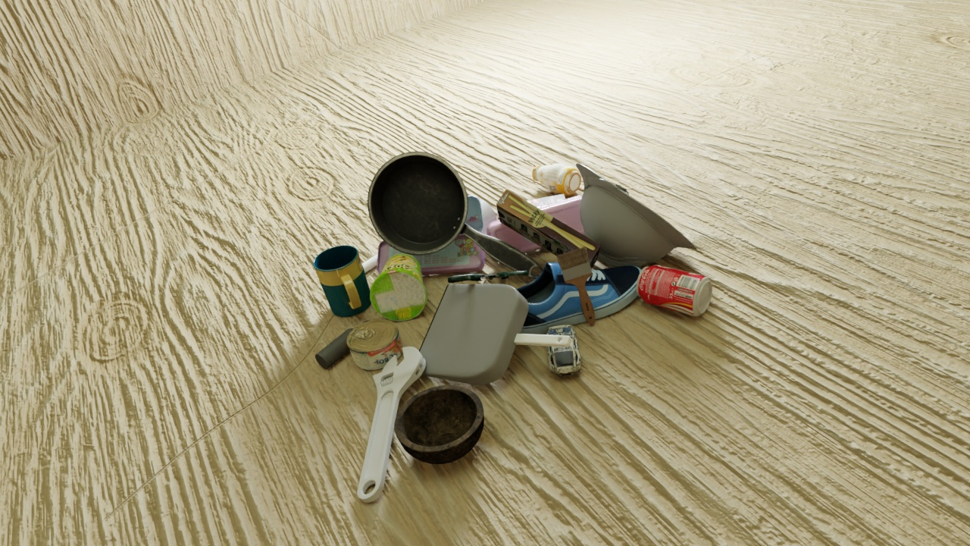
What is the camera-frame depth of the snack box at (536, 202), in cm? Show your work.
Opposite edges: (499, 202), (567, 201)
Actual size across the view ~ 13.7 cm
Size in pixels = sqrt((567 - 499)**2 + (202 - 201)**2) = 68 px
Focal length ~ 700 px
Distance = focal length * actual size / size in pixels = 700 * 13.7 / 68 = 141.0 cm
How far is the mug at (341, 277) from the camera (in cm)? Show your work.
Opposite edges: (331, 247), (358, 314)
Actual size across the view ~ 12.9 cm
Size in pixels = sqrt((358 - 331)**2 + (314 - 247)**2) = 72 px
Distance = focal length * actual size / size in pixels = 700 * 12.9 / 72 = 125.4 cm
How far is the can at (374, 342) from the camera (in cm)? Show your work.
Opposite edges: (347, 345), (401, 345)
Actual size across the view ~ 9.0 cm
Size in pixels = 401 - 347 = 54 px
Distance = focal length * actual size / size in pixels = 700 * 9.0 / 54 = 116.7 cm
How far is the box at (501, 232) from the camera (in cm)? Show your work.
Opposite edges: (488, 234), (581, 195)
Actual size across the view ~ 19.4 cm
Size in pixels = sqrt((581 - 488)**2 + (234 - 195)**2) = 101 px
Distance = focal length * actual size / size in pixels = 700 * 19.4 / 101 = 134.5 cm
